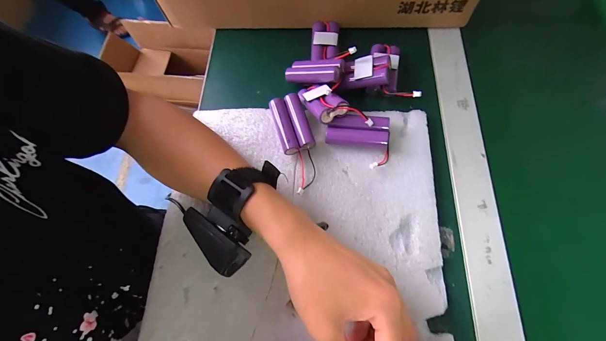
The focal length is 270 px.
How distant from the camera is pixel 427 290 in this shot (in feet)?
0.818

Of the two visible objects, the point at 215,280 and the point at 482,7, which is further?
the point at 482,7

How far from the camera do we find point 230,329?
0.815 feet

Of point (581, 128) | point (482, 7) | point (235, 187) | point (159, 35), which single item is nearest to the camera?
point (235, 187)

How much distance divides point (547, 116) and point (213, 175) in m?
0.471

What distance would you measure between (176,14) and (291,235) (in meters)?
0.351

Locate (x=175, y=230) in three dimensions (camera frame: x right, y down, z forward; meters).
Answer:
(-0.134, 0.063, 0.283)

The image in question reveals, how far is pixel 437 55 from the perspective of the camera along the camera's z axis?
360mm

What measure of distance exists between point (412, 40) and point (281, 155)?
249 mm

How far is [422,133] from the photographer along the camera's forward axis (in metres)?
0.303

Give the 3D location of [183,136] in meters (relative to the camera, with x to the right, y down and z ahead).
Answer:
(-0.113, -0.032, 0.256)

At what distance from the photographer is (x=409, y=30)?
1.227 ft

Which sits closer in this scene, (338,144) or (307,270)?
(307,270)

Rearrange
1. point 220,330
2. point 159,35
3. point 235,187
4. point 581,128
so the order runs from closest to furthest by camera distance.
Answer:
point 235,187 < point 220,330 < point 581,128 < point 159,35

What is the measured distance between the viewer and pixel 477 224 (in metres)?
0.277

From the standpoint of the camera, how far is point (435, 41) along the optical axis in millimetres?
370

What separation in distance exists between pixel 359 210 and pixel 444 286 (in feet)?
0.341

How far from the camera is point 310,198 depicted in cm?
28.5

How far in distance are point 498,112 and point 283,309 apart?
40.9cm

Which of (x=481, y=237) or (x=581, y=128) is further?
(x=581, y=128)

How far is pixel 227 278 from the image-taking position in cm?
26.2

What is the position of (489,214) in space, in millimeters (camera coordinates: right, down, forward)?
(193, 45, 279)

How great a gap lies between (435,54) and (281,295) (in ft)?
1.155
